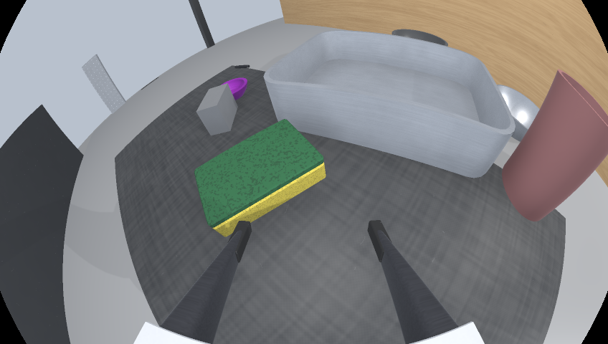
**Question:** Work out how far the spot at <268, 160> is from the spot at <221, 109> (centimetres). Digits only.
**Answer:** 11.0

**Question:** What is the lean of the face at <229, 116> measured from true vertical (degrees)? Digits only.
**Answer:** 0

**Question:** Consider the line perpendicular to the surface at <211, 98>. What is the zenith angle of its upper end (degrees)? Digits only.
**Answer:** 0

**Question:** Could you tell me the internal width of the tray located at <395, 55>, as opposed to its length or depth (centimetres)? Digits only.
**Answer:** 18.2

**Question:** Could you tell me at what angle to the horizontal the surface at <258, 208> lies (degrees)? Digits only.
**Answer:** 89

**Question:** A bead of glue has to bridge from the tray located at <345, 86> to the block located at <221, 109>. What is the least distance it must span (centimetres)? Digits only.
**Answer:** 6.0

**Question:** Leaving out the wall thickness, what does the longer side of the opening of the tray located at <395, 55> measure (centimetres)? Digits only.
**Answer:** 24.0

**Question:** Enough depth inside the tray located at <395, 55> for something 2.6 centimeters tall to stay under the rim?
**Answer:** yes

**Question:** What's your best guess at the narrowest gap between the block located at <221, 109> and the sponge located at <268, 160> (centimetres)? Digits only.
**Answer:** 6.4

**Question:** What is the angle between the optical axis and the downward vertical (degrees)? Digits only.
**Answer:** 38

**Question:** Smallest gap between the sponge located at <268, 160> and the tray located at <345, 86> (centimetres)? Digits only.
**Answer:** 1.2

